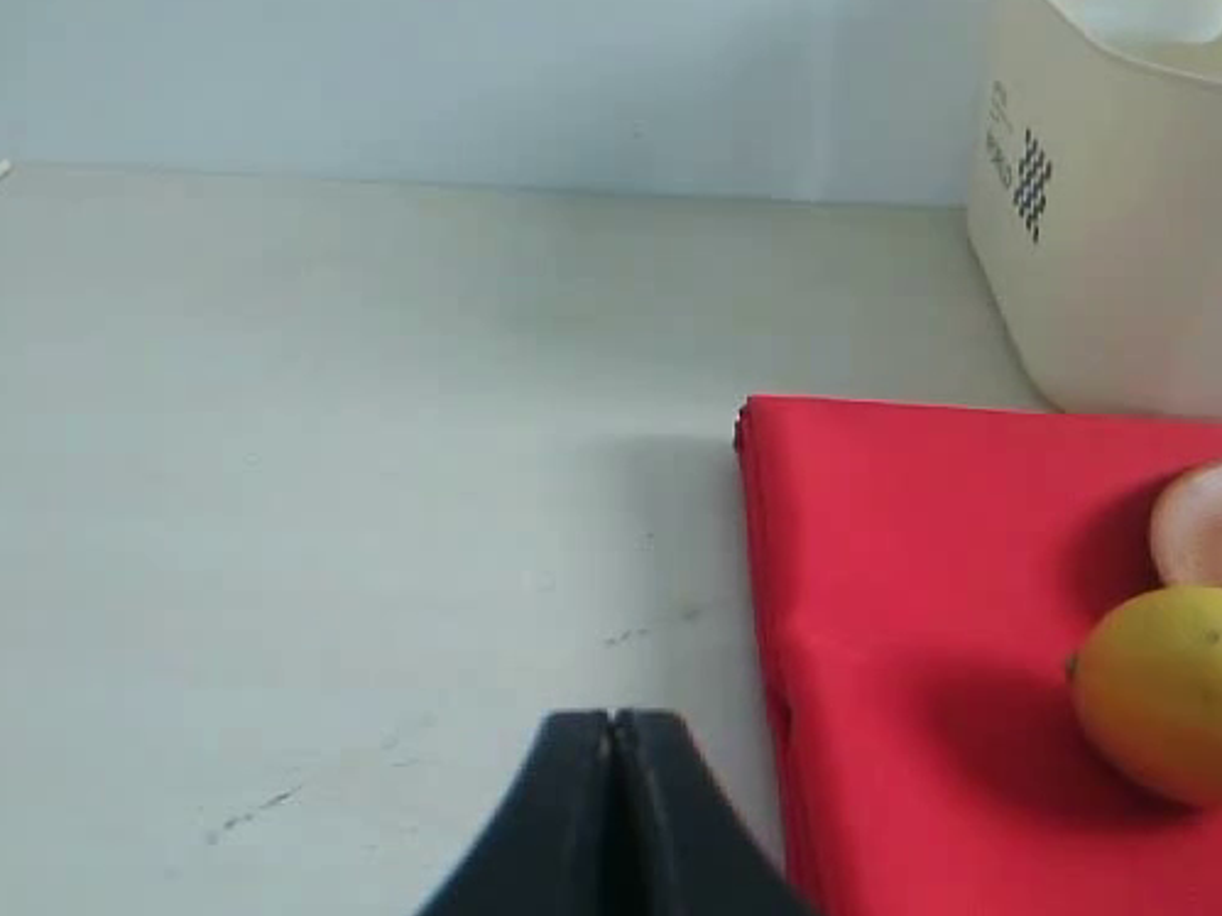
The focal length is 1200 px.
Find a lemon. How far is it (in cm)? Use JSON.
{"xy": [1210, 691], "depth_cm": 29.3}
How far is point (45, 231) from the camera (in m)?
0.62
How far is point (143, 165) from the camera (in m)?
0.68
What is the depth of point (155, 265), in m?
0.59
